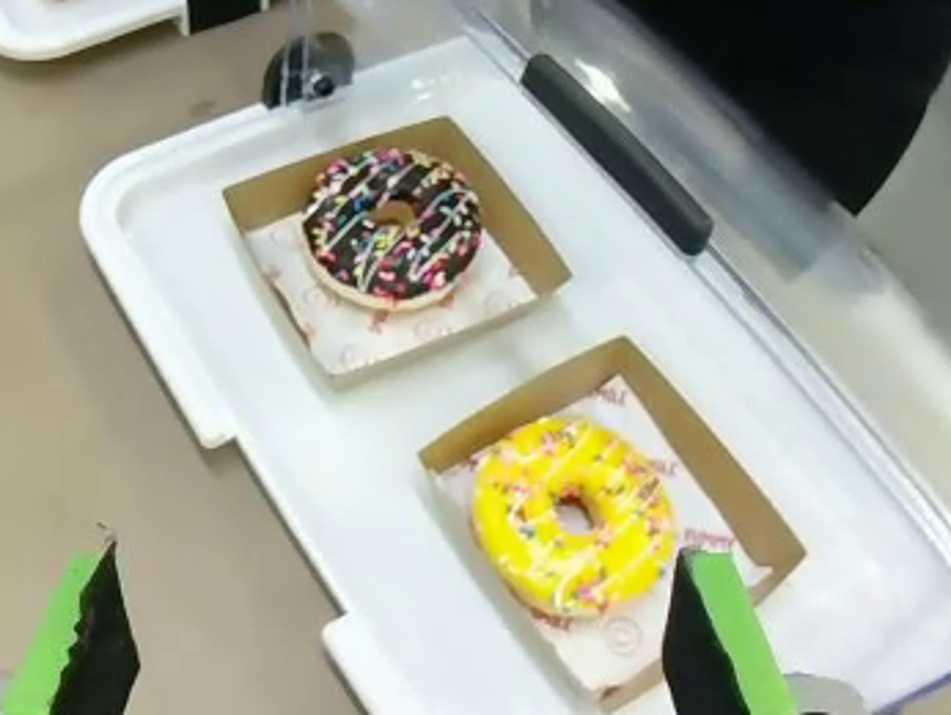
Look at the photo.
Q: Which way would you flick the yellow donut seen at column 570, row 573, right or left from the camera's view, to widen its gap to the sprinkled donut seen at column 391, row 215?
A) right
B) left
A: A
Q: If a spotlight sweeping sideways lit the yellow donut seen at column 570, row 573 first and then the sprinkled donut seen at column 391, row 215, which way was it moving, right or left?
A) left
B) right
A: A
